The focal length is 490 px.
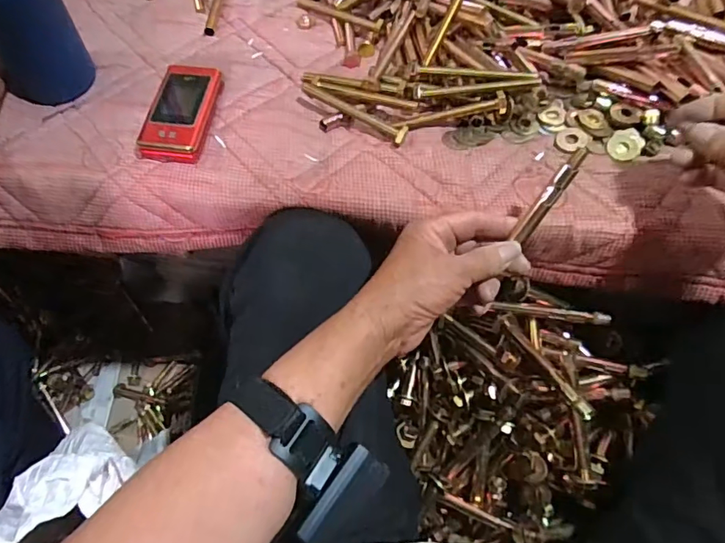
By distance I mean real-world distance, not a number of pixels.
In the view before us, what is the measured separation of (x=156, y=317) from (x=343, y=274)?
24.53 inches

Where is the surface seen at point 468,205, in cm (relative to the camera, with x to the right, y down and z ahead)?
(8.5, -5.5, 42.1)

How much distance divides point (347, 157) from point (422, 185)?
7.1 centimetres

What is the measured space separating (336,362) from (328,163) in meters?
0.194

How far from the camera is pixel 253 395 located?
296mm

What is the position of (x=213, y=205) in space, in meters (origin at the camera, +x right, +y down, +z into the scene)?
(-0.133, -0.059, 0.421)

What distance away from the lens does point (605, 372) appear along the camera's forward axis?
0.457 meters

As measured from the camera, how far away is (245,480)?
26.5 cm

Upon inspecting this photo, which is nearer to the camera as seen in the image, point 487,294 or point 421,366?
point 487,294

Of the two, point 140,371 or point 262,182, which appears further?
point 140,371

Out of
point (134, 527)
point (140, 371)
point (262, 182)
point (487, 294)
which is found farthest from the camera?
point (140, 371)

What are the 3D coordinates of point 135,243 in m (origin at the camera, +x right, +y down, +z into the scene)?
(-0.220, -0.028, 0.449)

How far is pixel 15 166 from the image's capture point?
0.415m

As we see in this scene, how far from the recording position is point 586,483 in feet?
1.458

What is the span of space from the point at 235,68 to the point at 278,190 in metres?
0.163

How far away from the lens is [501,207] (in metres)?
0.420

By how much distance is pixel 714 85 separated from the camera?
437mm

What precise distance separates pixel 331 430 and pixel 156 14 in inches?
19.35

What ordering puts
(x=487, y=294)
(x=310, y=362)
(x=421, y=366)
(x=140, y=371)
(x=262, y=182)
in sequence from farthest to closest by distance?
(x=140, y=371) → (x=421, y=366) → (x=262, y=182) → (x=487, y=294) → (x=310, y=362)

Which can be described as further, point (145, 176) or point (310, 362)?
point (145, 176)

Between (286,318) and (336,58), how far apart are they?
0.940 ft

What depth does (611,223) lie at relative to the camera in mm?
421

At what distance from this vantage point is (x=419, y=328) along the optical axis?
348 millimetres
